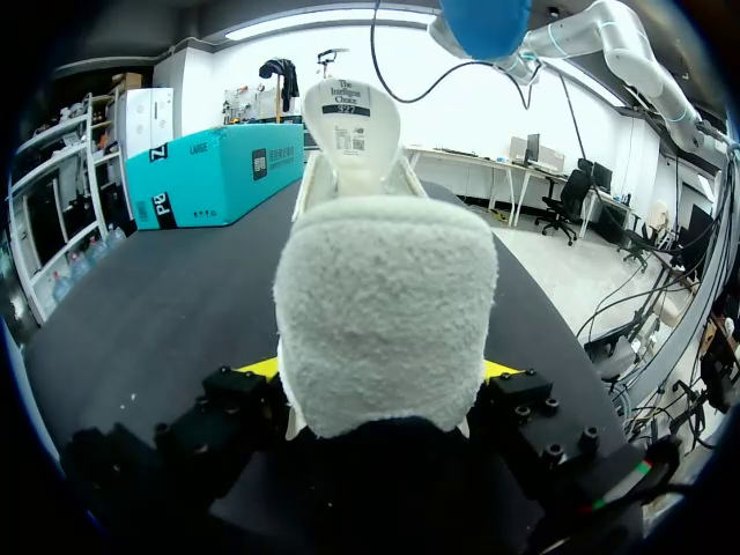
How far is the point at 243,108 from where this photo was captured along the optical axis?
247.9 cm

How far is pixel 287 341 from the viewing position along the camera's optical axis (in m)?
0.063

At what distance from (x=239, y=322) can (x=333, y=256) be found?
153 mm

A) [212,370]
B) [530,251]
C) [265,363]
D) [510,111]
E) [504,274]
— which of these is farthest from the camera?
[510,111]

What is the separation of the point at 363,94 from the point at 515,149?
361.9 centimetres

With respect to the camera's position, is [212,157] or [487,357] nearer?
[487,357]

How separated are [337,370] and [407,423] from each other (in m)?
0.027

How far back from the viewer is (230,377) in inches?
2.71

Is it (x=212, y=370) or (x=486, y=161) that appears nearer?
(x=212, y=370)

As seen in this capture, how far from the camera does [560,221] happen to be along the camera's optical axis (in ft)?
8.579

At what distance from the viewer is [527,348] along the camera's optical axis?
154 millimetres

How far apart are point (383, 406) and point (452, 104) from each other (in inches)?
134.60

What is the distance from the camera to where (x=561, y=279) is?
1.695 meters

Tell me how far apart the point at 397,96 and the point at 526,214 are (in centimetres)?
256.6

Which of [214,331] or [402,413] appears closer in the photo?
[402,413]

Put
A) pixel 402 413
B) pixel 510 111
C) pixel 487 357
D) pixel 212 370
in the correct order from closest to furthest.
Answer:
pixel 402 413, pixel 212 370, pixel 487 357, pixel 510 111

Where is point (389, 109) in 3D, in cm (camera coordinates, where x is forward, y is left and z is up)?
(13.4, -0.7, 10.5)

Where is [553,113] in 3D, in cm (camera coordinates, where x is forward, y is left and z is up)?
(238.0, -263.6, 234.9)

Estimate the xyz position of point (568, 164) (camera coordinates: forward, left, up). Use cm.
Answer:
(279.1, -309.2, 170.7)

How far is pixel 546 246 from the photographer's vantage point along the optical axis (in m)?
2.252

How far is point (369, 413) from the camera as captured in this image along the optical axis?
0.062 metres

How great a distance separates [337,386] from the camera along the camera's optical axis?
61 millimetres

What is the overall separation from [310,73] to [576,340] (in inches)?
134.94
